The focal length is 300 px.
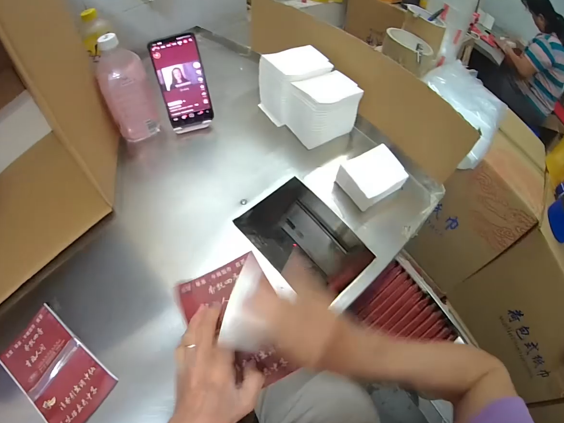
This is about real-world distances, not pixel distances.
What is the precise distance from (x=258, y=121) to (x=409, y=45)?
344 millimetres

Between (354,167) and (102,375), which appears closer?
(102,375)

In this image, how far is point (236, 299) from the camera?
283mm

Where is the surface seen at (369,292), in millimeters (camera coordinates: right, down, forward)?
(149, 126, 458)

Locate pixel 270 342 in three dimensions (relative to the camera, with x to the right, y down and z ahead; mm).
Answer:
(-6, 123, 261)

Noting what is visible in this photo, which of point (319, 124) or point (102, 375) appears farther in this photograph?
point (319, 124)

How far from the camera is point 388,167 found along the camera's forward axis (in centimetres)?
43.9

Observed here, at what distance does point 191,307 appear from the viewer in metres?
0.337

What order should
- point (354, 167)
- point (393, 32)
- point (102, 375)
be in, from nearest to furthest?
point (102, 375)
point (354, 167)
point (393, 32)

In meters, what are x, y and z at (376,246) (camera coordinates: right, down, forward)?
(0.141, 0.048, 0.421)

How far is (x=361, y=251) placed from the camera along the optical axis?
18.42 inches

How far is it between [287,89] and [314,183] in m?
0.152

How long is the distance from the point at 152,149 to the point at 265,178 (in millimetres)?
218

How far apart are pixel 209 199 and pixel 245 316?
0.687ft

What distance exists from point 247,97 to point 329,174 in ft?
0.743

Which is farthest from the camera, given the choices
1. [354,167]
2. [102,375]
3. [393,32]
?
[393,32]

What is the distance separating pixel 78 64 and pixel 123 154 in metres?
0.205

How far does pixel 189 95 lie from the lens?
1.468 ft

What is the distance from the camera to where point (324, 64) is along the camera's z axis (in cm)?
44.9

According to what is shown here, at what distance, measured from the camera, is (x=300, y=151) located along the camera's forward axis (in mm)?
492

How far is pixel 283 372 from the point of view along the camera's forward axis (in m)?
0.314

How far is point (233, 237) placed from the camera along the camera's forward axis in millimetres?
396
